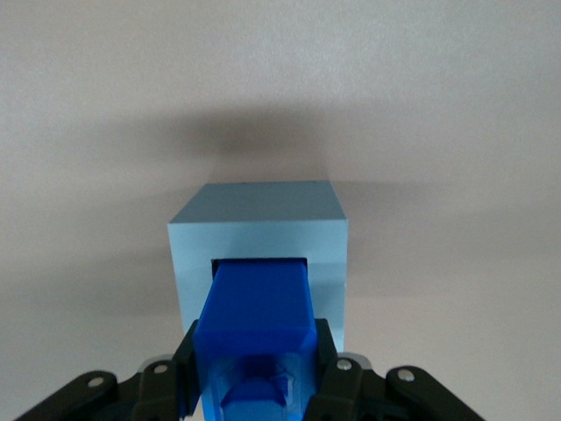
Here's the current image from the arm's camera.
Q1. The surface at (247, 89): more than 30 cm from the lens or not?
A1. No

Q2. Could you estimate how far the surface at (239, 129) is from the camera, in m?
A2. 0.228 m or so.

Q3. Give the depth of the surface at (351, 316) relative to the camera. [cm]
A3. Close to 27.6 cm.

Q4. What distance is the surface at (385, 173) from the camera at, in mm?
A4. Looks like 237 mm.

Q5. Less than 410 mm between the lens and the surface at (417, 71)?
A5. Yes

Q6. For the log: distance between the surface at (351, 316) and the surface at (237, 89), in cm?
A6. 19.5 cm

